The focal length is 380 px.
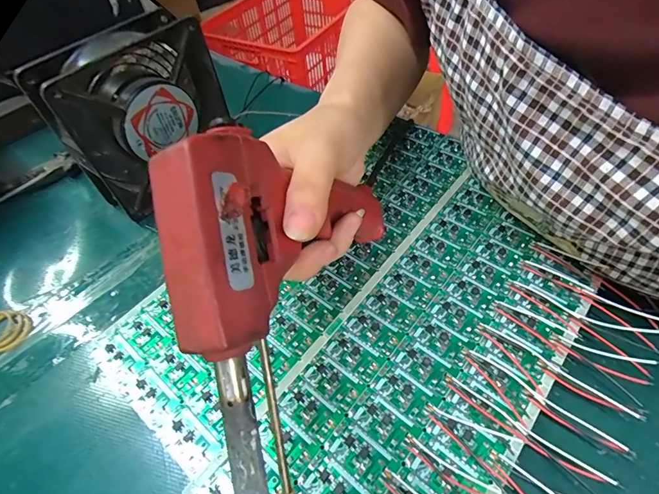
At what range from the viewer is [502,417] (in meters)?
0.196

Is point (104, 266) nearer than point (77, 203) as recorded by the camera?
Yes

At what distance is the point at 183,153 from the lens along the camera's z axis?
0.137m

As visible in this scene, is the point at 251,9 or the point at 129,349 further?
the point at 251,9

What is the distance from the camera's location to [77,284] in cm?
27.6

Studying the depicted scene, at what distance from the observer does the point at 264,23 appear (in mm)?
1708

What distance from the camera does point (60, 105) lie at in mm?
225

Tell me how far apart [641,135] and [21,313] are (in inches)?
14.52

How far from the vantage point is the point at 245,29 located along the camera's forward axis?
1.608 meters

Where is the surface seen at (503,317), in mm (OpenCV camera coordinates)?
(104, 42, 230)

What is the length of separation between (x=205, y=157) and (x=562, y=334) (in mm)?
213

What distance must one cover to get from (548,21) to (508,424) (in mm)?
194

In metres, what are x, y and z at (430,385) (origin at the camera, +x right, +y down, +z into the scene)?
(0.055, 0.075, 0.209)

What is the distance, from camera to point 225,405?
14.4cm

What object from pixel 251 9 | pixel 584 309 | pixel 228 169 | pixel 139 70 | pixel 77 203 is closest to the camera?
pixel 228 169

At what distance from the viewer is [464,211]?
0.930 ft

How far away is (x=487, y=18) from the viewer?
0.190 meters

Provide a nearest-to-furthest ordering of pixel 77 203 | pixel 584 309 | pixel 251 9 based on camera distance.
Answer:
pixel 584 309
pixel 77 203
pixel 251 9

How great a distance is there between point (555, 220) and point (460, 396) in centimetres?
10.7

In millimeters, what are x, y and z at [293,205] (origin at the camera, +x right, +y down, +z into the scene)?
(-16, -18, 168)

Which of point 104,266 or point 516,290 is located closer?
point 516,290

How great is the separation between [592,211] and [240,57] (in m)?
1.674

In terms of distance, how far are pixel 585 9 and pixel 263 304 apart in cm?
18.5
